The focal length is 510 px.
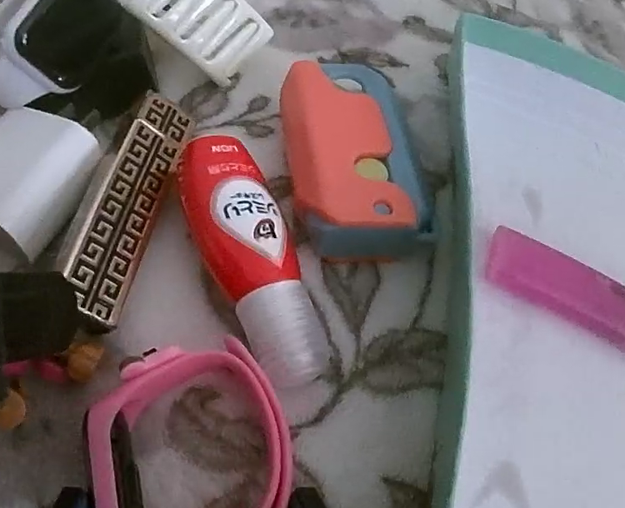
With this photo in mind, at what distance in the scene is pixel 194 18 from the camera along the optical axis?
16.7cm

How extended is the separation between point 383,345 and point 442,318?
2.1 cm

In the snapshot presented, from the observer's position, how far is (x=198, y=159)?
0.478 ft

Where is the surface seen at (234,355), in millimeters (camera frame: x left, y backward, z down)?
(19, -126, 25)

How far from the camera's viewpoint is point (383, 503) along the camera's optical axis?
0.397 ft

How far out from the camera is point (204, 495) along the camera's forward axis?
4.62 inches

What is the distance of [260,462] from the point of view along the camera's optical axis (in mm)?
123

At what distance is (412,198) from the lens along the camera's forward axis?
146 mm

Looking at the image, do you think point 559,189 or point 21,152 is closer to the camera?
point 21,152

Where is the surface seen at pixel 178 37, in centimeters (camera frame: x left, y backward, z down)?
(4.2, -16.7, -7.8)

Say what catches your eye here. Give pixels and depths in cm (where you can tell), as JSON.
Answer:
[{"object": "red tube", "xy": [250, 221], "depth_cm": 13.7}, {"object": "pink watch band", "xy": [192, 470]}, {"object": "gold patterned bar", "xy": [125, 212], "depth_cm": 14.0}, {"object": "pink lighter", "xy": [587, 300], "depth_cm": 14.5}, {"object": "white clip", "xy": [200, 8], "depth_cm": 16.6}, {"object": "teal tray", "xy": [457, 361]}]

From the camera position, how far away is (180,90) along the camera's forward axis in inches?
7.53

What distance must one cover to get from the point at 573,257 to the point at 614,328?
29 millimetres

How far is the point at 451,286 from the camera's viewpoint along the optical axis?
6.02 inches

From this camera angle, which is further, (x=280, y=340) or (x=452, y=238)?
(x=452, y=238)

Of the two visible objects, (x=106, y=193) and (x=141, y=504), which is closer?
(x=141, y=504)

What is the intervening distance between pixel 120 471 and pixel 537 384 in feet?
0.389

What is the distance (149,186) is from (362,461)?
0.100 metres
